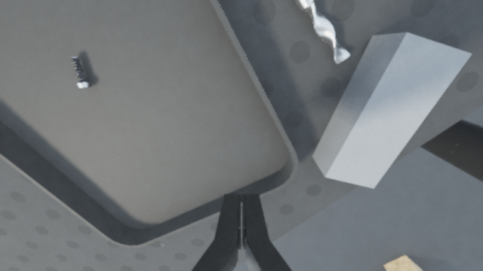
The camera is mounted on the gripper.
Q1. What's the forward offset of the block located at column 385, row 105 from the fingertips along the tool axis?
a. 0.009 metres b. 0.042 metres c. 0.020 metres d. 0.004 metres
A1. b

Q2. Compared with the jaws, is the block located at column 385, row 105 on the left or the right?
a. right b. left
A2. a

